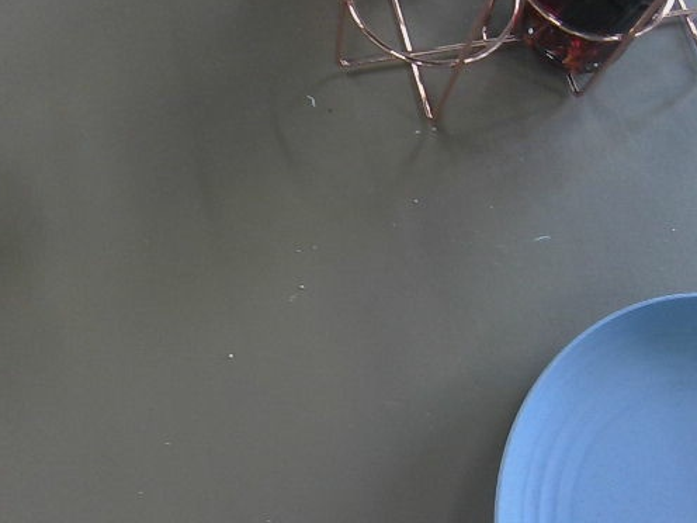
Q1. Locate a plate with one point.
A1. 669,470

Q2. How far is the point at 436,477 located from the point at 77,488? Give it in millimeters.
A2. About 167 mm

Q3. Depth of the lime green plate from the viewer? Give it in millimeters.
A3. This photo doesn't show any lime green plate.

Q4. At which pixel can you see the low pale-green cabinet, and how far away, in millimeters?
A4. I'd need a view that shows the low pale-green cabinet, and this one doesn't.

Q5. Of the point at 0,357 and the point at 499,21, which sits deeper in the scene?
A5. The point at 499,21

